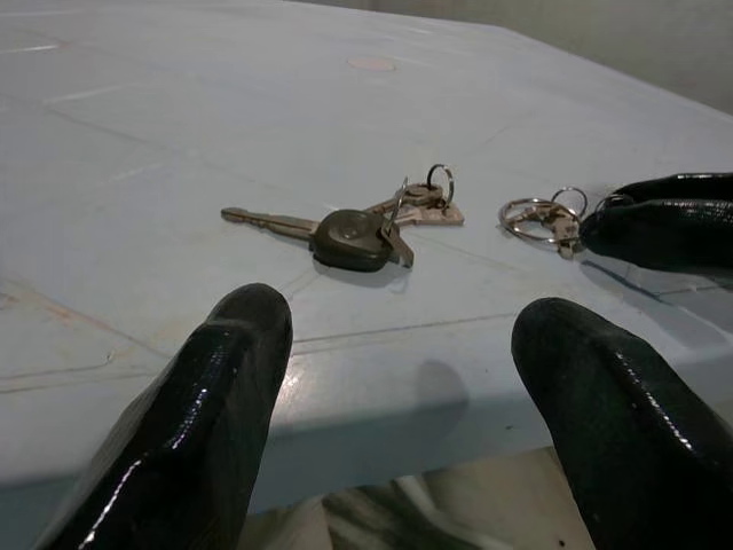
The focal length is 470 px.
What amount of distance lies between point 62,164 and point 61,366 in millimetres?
137

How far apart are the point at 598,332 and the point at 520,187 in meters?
0.216

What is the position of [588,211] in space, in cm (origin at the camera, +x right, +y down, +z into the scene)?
(12.4, -3.5, 26.6)

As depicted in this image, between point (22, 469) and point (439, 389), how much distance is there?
11.3cm

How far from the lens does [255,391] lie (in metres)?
0.078

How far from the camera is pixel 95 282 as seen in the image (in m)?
0.165

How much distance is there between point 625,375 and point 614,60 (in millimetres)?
1015

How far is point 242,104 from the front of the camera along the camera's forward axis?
331mm

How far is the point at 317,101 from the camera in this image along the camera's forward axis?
0.362 m

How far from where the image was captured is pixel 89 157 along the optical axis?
23.8 cm

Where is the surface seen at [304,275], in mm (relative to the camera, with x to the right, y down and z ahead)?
(-27, 1, 185)

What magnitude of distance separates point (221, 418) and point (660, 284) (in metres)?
0.220

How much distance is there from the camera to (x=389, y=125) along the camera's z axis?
0.337m

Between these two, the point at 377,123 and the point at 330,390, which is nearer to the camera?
the point at 330,390

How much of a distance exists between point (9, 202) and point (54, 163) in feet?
0.129

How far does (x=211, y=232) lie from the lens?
0.199 m

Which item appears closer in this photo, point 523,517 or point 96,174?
point 96,174

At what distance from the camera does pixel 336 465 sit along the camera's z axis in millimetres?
140

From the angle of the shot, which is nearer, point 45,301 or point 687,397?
point 687,397

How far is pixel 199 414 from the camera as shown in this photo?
0.200 ft

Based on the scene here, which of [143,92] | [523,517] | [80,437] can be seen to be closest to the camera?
[80,437]

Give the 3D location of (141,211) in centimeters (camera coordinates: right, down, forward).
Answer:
(-10.2, -2.7, 20.5)

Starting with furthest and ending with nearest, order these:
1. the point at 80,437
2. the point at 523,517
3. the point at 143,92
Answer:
the point at 523,517 → the point at 143,92 → the point at 80,437
